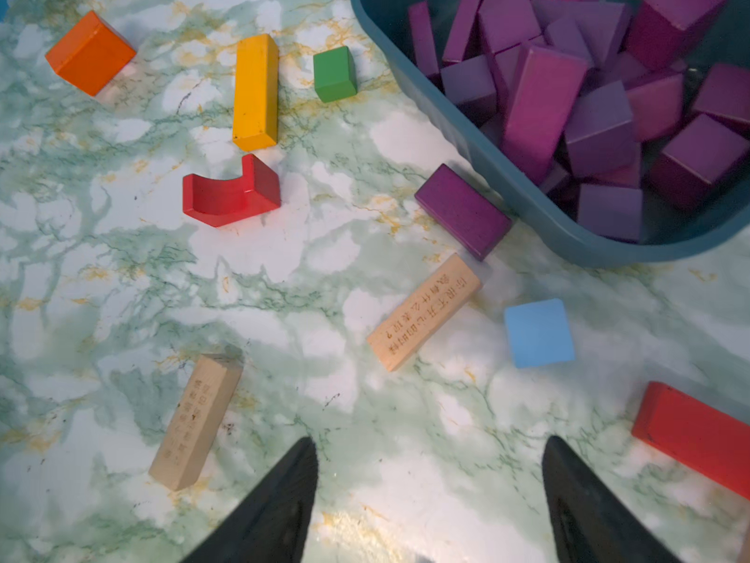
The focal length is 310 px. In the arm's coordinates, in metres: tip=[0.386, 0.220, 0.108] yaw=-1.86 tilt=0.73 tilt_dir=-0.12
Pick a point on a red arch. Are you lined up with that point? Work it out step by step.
Red arch: at (231, 190)
Going straight down, the gripper lands at: (447, 409)
Error right in the picture ≈ -0.156 m
Error up in the picture ≈ 0.139 m
Picture right, in the arm's axes = (cos(yaw), sin(yaw)) = (cos(-1.86), sin(-1.86)) = (-0.285, -0.958)
Picture up, in the arm's axes = (-sin(yaw), cos(yaw)) = (0.958, -0.285)
Move = error right × picture right + error up × picture up = -0.156 × (-0.285, -0.958) + 0.139 × (0.958, -0.285) = (0.178, 0.110) m
Goal = tip + move = (0.386, 0.220) + (0.178, 0.110) = (0.564, 0.330) m
Distance to move = √(0.178² + 0.110²) = 0.209 m
Lined up (within 0.02 m)? 0.209 ≥ 0.02, so no
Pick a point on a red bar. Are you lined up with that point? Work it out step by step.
Red bar: at (713, 446)
Going straight down, the gripper lands at: (447, 409)
Error right in the picture ≈ 0.129 m
Error up in the picture ≈ -0.010 m
Picture right, in the arm's axes = (cos(yaw), sin(yaw)) = (cos(-1.86), sin(-1.86)) = (-0.285, -0.958)
Picture up, in the arm's axes = (-sin(yaw), cos(yaw)) = (0.958, -0.285)
Move = error right × picture right + error up × picture up = 0.129 × (-0.285, -0.958) + (-0.010) × (0.958, -0.285) = (-0.046, -0.121) m
Goal = tip + move = (0.386, 0.220) + (-0.046, -0.121) = (0.340, 0.099) m
Distance to move = √((-0.046)² + (-0.121)²) = 0.129 m
Lined up (within 0.02 m)? 0.129 ≥ 0.02, so no
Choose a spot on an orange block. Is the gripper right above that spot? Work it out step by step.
Orange block: at (90, 53)
Going straight down, the gripper lands at: (447, 409)
Error right in the picture ≈ -0.315 m
Error up in the picture ≈ 0.272 m
Picture right, in the arm's axes = (cos(yaw), sin(yaw)) = (cos(-1.86), sin(-1.86)) = (-0.285, -0.958)
Picture up, in the arm's axes = (-sin(yaw), cos(yaw)) = (0.958, -0.285)
Move = error right × picture right + error up × picture up = -0.315 × (-0.285, -0.958) + 0.272 × (0.958, -0.285) = (0.350, 0.224) m
Goal = tip + move = (0.386, 0.220) + (0.350, 0.224) = (0.736, 0.444) m
Distance to move = √(0.350² + 0.224²) = 0.416 m
Lined up (within 0.02 m)? 0.416 ≥ 0.02, so no
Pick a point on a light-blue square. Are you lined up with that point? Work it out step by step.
Light-blue square: at (540, 333)
Going straight down, the gripper lands at: (447, 409)
Error right in the picture ≈ 0.051 m
Error up in the picture ≈ 0.040 m
Picture right, in the arm's axes = (cos(yaw), sin(yaw)) = (cos(-1.86), sin(-1.86)) = (-0.285, -0.958)
Picture up, in the arm's axes = (-sin(yaw), cos(yaw)) = (0.958, -0.285)
Move = error right × picture right + error up × picture up = 0.051 × (-0.285, -0.958) + 0.040 × (0.958, -0.285) = (0.024, -0.060) m
Goal = tip + move = (0.386, 0.220) + (0.024, -0.060) = (0.410, 0.160) m
Distance to move = √(0.024² + (-0.060)²) = 0.065 m
Lined up (within 0.02 m)? 0.065 ≥ 0.02, so no
